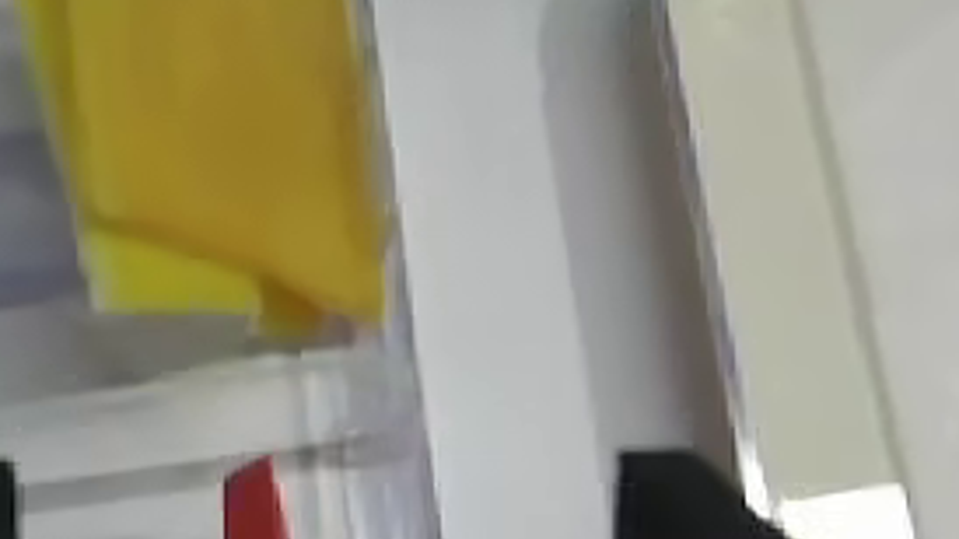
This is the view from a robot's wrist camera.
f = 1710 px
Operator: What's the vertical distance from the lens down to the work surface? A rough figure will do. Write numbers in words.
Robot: Thirty-three centimetres.
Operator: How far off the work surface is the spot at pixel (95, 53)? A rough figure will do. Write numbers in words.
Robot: Eight centimetres.
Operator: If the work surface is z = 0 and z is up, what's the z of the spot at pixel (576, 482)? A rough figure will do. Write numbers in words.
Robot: Zero centimetres.
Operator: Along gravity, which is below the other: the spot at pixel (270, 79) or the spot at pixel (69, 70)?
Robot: The spot at pixel (270, 79).
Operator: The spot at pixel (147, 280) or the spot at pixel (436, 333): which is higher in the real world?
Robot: The spot at pixel (147, 280).
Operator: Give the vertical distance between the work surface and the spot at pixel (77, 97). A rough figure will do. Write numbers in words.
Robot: Eight centimetres.
